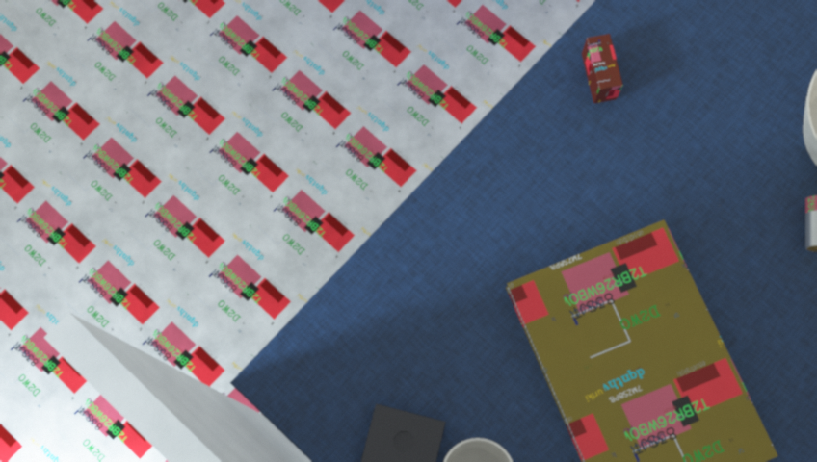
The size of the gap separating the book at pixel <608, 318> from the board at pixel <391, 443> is 10.3 cm.
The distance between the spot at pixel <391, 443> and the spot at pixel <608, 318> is 23.4 cm.
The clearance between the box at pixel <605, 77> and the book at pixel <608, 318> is 13.5 cm.
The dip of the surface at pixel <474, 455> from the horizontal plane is 0°.
